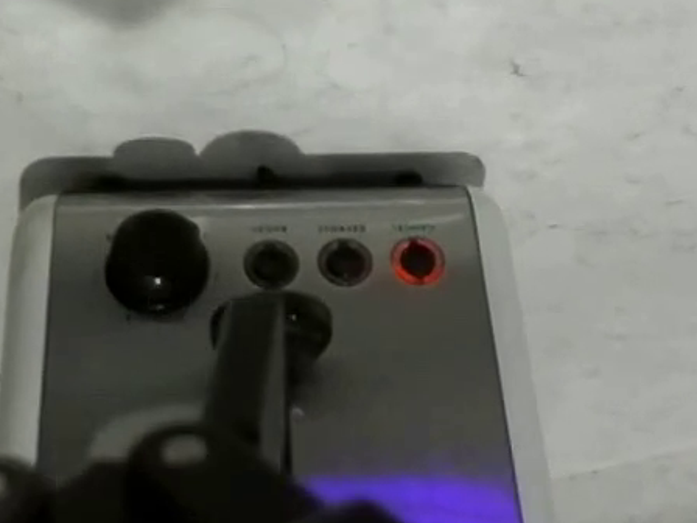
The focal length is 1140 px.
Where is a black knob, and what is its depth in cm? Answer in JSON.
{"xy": [157, 262], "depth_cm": 32.5}
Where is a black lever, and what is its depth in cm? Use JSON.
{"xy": [308, 326], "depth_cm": 32.7}
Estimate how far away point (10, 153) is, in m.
0.369
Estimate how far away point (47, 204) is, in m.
0.344
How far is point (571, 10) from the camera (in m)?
0.332
